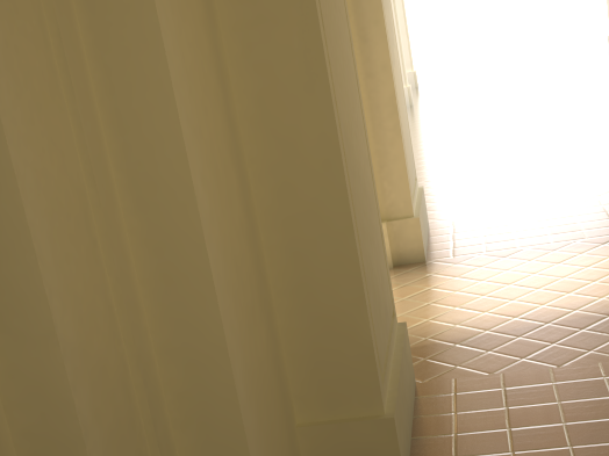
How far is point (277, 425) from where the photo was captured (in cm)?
468

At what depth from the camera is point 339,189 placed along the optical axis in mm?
4826

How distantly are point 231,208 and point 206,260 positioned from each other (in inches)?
21.0

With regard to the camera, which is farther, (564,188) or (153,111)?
(564,188)

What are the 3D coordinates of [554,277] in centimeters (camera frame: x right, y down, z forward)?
(201, 41, 823)

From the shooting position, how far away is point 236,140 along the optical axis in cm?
471

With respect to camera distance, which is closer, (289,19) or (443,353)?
(289,19)

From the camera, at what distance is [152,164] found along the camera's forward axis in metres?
3.88

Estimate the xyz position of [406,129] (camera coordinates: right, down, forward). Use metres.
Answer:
(0.98, -0.95, 10.00)

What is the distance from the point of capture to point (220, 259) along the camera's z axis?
4109 mm

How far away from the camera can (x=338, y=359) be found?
5.02 m

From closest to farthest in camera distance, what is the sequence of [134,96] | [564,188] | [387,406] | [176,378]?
1. [134,96]
2. [176,378]
3. [387,406]
4. [564,188]

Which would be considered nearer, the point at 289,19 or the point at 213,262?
the point at 213,262

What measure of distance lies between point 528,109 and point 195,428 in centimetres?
1499

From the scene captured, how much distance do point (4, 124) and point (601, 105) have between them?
50.0 ft

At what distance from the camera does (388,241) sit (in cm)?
934

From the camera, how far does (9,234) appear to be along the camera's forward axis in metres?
3.20

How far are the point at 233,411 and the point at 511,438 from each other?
2.05 metres

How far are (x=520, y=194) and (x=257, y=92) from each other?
725cm

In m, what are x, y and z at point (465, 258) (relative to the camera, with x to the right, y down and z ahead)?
(1.46, 0.28, 9.30)

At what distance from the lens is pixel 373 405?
5.06m

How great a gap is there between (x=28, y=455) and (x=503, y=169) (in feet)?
34.3

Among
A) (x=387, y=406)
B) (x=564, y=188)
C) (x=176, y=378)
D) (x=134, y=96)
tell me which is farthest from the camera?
(x=564, y=188)
